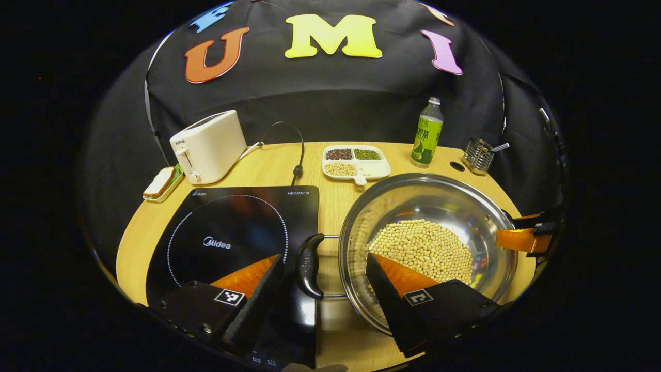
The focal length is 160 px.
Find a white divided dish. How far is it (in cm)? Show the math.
Position in the image: (373, 169)
Endpoints: (321, 164), (389, 165)
Size in the image = √((389 − 321)² + (165 − 164)²) = 68 px
Real size ≈ 15.7 cm
Depth = focal length × real size ÷ size in the image = 160 × 15.7 ÷ 68 = 36.9 cm
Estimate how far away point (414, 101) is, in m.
0.487
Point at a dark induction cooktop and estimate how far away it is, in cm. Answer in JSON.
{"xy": [235, 225], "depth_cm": 19.1}
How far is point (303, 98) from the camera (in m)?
0.481
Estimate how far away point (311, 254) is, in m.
0.145
